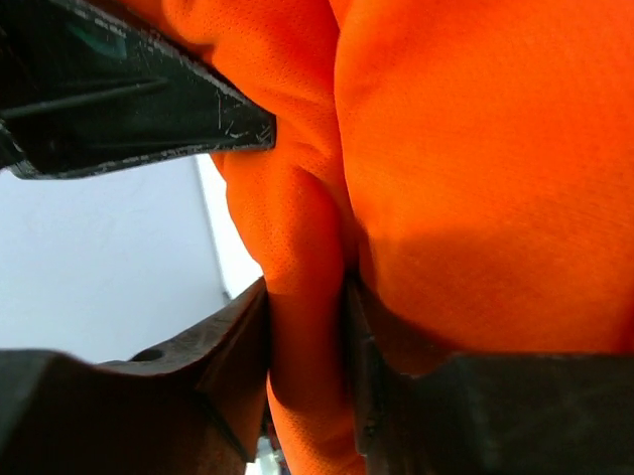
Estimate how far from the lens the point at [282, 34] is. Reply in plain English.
Roughly 10.4 centimetres.
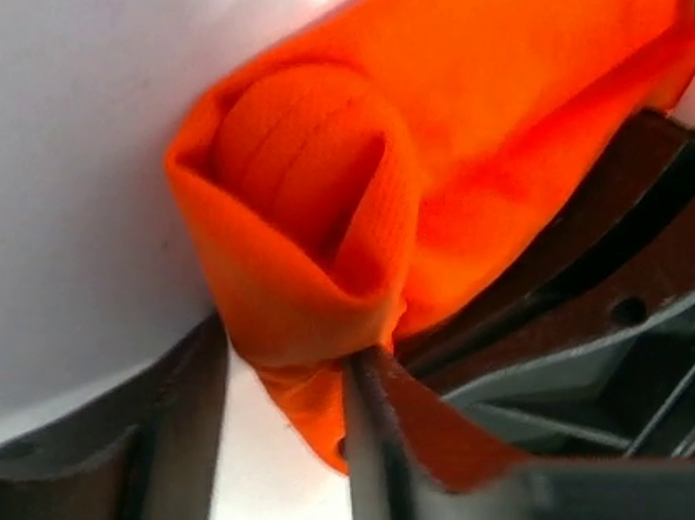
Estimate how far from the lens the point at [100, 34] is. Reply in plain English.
Roughly 9.1 centimetres.
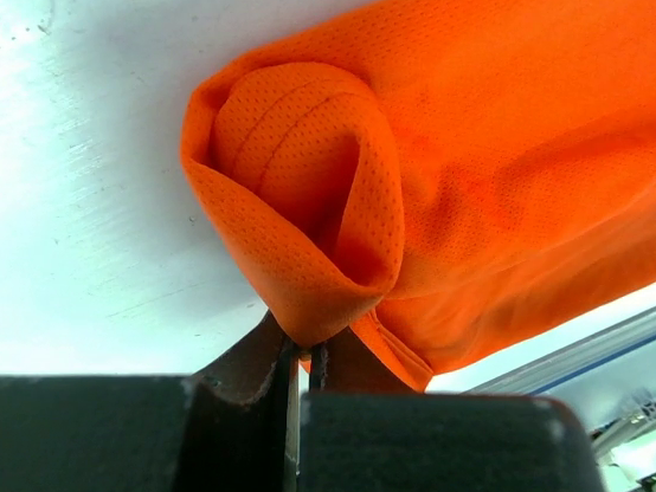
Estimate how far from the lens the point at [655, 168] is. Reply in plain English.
Roughly 14.5 centimetres.
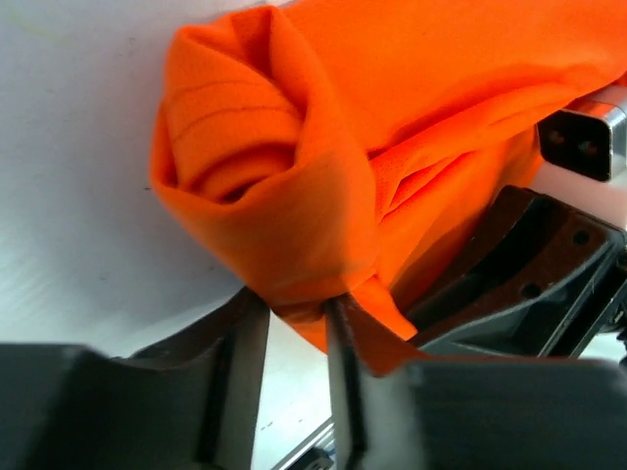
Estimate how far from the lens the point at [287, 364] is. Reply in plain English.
Roughly 21.4 centimetres.
